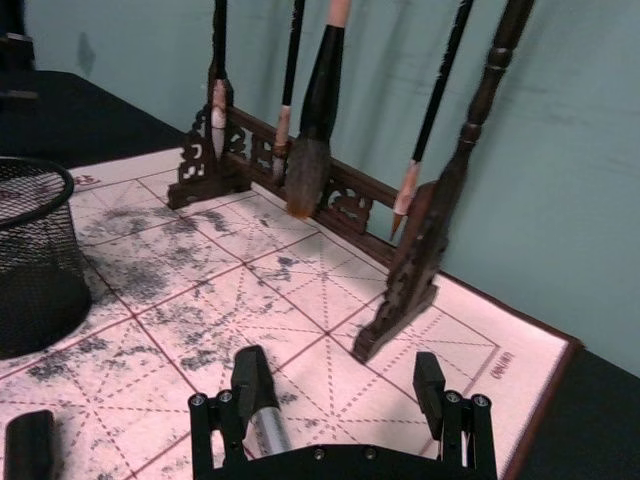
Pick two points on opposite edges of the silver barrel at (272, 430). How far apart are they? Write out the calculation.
Physical size ≈ 1.5 cm
Edge pixels: (257, 435), (283, 427)
Size in pixels = √((283 - 257)² + (435 - 427)²) = 27 px
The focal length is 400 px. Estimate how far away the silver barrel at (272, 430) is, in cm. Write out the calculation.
Depth = focal length × physical size / size in pixels = 400 × 1.5 / 27 = 22.2 cm
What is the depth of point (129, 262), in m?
0.334
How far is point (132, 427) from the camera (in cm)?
22.0
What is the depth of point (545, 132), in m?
0.313
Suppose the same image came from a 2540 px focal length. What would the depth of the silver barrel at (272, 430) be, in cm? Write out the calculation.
Depth = focal length × physical size / size in pixels = 2540 × 1.5 / 27 = 141.1 cm
